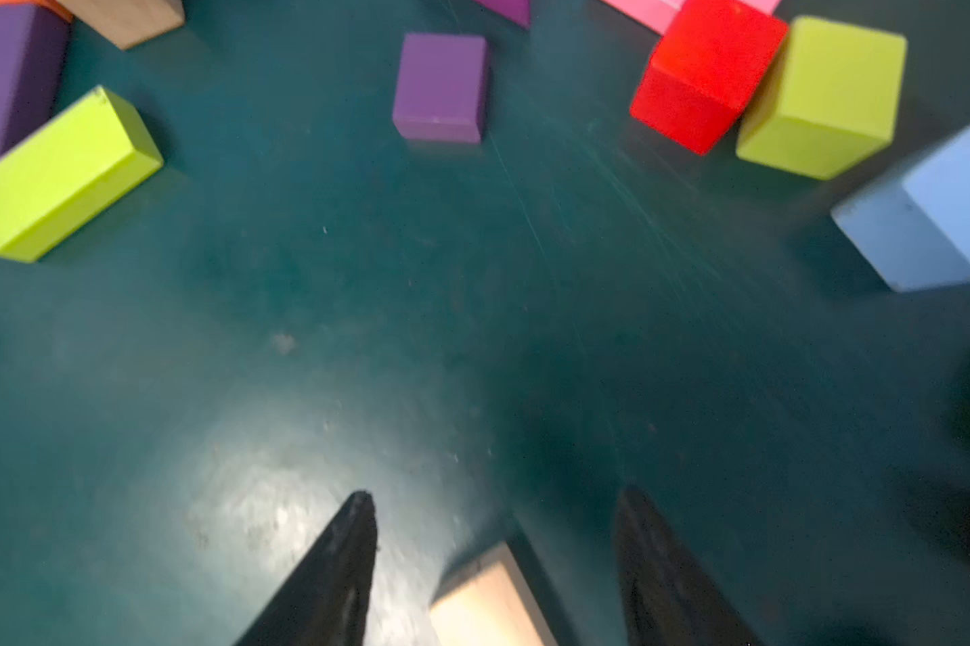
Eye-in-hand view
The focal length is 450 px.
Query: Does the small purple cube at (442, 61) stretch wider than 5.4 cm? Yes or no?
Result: no
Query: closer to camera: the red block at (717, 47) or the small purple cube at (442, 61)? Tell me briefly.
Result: Pretty sure it's the red block.
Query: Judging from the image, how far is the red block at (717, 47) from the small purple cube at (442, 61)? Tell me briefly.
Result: Looks like 9 cm.
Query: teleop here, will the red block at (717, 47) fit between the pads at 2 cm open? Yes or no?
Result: no
